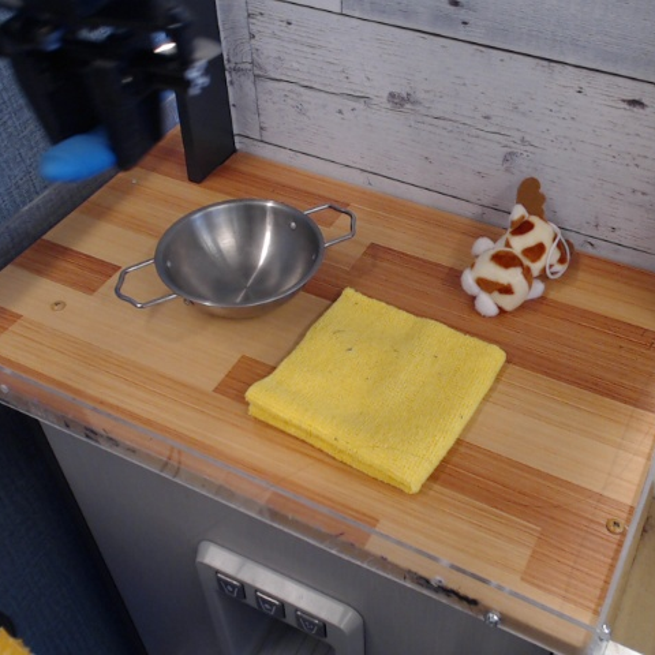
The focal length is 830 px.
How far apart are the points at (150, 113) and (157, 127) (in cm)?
0.7
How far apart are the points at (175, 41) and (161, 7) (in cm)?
1.5
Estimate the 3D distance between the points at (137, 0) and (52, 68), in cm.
5.0
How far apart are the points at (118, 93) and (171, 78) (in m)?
0.022
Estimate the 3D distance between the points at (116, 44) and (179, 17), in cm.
2.9
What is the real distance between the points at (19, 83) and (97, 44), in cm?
3.7
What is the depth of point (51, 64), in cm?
33.6
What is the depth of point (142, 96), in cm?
33.1
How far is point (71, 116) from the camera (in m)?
0.356
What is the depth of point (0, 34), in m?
0.336
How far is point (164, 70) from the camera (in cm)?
31.8
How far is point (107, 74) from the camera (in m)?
0.317
